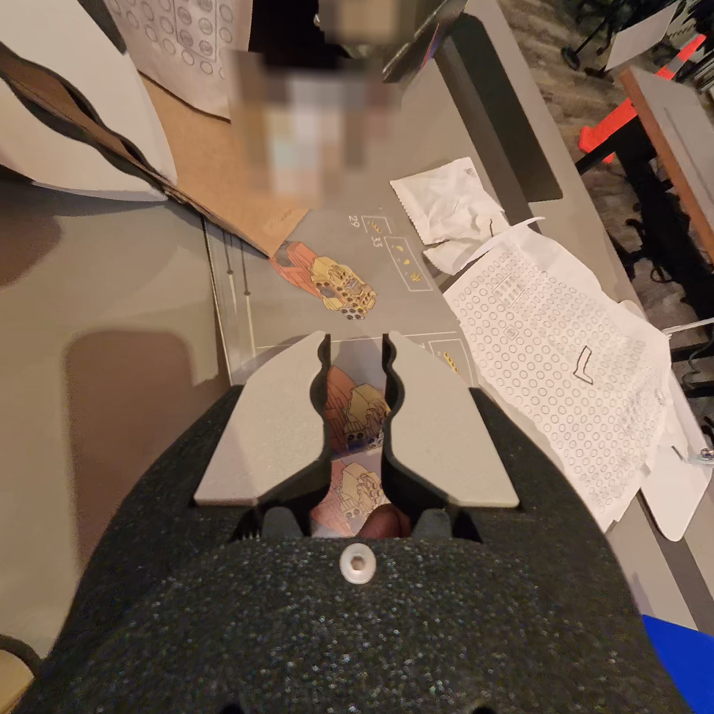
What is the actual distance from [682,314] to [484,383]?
355.1 centimetres

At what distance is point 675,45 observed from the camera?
150.88 inches

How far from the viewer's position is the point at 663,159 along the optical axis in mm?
1038

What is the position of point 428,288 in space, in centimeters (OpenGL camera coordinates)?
(4.6, 4.5, -19.6)

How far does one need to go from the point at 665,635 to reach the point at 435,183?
0.387 meters

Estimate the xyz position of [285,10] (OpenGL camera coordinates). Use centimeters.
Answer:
(-3.3, 15.9, -13.7)

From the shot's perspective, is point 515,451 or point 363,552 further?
point 515,451

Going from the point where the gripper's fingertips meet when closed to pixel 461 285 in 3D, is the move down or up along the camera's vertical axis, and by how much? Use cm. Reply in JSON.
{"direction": "up", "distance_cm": 4.4}

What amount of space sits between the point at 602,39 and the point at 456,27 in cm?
500.5

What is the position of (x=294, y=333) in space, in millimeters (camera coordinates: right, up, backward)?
(-31, 12, -149)

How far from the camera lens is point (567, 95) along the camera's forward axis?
102.04 inches

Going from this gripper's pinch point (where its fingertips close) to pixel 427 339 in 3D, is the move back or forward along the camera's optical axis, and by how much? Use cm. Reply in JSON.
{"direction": "forward", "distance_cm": 2.6}

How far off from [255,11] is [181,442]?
0.644ft

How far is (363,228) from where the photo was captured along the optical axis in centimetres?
21.4

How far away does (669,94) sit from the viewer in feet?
3.859

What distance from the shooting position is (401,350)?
0.111 m

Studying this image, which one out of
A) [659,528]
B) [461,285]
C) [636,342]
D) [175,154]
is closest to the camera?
[175,154]

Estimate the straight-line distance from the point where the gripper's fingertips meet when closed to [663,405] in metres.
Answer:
0.303

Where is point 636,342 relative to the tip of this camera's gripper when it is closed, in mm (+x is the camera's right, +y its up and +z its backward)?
(234, 2, -107)

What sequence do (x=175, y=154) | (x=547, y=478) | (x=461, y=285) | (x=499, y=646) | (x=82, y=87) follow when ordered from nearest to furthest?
(x=499, y=646) → (x=547, y=478) → (x=82, y=87) → (x=175, y=154) → (x=461, y=285)

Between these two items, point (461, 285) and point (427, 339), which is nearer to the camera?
point (427, 339)

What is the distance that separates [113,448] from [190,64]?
0.196m

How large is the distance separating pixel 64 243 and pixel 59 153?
0.044 meters

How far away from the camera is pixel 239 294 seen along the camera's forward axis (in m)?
0.156

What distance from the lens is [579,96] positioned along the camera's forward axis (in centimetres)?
271.3

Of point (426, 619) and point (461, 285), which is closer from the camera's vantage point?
point (426, 619)

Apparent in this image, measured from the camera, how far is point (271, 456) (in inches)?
2.82
